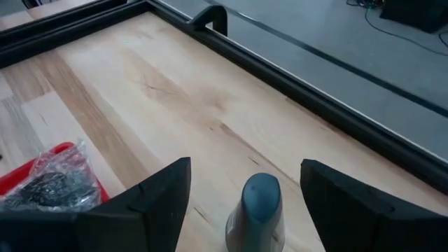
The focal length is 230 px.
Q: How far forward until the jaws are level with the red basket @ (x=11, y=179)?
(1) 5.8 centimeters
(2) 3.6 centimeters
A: 1
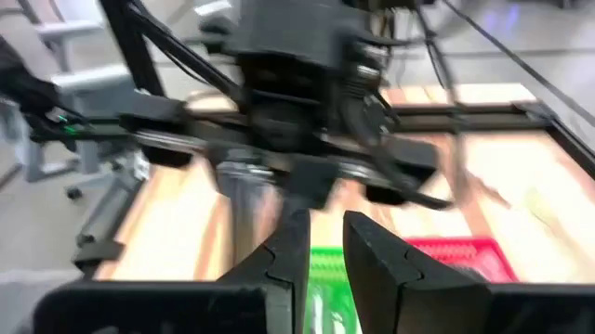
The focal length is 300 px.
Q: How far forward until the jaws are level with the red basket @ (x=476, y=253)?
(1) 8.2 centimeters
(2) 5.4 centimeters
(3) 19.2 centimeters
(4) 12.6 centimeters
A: 3
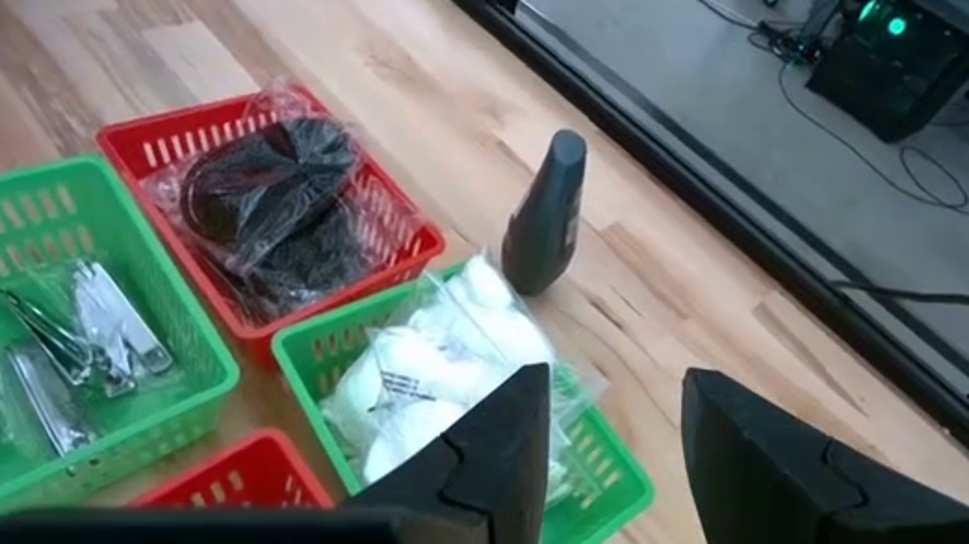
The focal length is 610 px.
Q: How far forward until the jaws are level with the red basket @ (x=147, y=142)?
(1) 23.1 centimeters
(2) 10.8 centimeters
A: 1
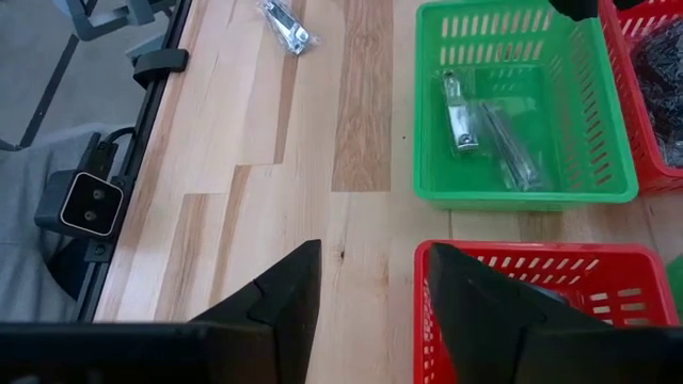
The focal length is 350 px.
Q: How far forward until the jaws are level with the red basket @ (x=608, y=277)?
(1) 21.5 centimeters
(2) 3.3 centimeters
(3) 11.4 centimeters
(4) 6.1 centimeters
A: 4
